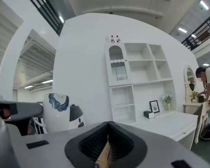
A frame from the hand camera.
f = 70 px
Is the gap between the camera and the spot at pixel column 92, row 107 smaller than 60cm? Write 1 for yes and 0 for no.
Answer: 0
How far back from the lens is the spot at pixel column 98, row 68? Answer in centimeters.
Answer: Close to 114.4cm.
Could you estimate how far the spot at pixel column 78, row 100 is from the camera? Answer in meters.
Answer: Approximately 1.071m.
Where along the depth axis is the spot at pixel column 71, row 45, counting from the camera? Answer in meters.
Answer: 1.318m from the camera.
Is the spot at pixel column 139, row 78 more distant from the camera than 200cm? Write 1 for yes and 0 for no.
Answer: 0
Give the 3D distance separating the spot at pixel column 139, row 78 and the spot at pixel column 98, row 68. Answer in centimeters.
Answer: Around 71.9cm.
